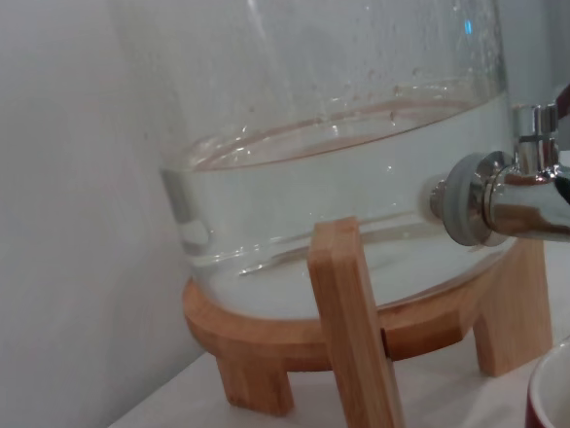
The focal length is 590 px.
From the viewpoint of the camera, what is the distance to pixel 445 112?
0.199 meters

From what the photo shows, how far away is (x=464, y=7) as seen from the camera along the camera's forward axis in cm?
20.1

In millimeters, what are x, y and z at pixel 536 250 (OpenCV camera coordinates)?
(127, 19, 303)

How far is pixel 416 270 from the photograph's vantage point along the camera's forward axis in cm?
21.2

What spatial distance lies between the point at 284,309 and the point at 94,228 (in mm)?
179

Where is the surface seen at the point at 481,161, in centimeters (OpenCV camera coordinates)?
(6.6, -1.8, 20.2)

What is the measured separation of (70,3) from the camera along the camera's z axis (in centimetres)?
33.7

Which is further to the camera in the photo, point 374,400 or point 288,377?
point 288,377

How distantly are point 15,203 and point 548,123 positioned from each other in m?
0.264

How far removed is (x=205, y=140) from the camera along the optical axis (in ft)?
0.712

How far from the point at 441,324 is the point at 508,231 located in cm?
3.8

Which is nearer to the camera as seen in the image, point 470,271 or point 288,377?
point 470,271

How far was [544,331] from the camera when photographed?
0.322m

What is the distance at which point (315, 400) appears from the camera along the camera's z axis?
0.338 m

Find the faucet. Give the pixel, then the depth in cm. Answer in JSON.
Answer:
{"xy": [519, 196], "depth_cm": 19.1}

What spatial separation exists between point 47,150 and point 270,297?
18.0 cm

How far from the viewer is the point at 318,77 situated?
197mm
